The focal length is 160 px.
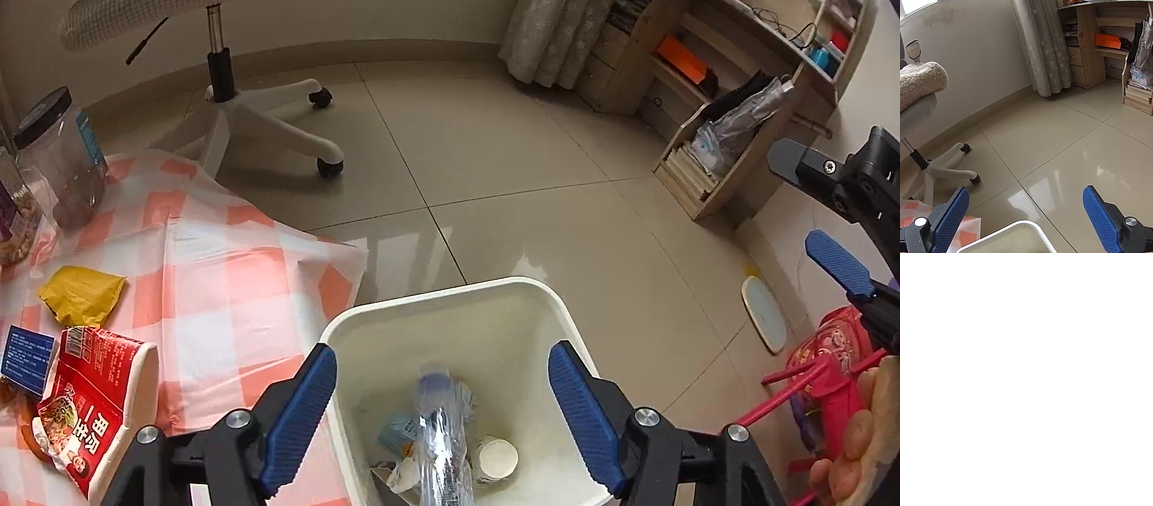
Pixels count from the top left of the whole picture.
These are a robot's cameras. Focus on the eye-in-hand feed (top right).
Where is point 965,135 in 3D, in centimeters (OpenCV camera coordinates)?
(-48.0, 6.0, 124.3)

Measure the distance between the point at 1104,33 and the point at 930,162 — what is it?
157.6 cm

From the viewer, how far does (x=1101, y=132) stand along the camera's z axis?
2.771ft

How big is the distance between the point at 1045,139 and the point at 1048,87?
49.5cm

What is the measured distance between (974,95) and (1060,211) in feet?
3.481

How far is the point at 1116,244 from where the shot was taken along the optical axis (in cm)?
5.5

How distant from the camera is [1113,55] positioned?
109.3 centimetres

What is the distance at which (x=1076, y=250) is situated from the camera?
41.8 centimetres

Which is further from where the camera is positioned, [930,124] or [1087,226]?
[930,124]

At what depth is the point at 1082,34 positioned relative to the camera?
1.075m

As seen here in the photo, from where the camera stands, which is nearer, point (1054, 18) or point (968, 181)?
point (968, 181)

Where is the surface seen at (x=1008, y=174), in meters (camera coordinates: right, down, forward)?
(-0.091, 0.238, 0.791)

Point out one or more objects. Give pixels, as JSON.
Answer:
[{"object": "white bin", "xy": [1000, 228]}]

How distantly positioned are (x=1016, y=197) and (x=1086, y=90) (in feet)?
3.415

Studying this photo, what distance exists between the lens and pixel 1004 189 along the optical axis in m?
0.719

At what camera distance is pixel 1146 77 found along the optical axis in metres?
0.766

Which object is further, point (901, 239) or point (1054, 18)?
point (1054, 18)

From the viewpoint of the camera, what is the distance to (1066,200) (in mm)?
590
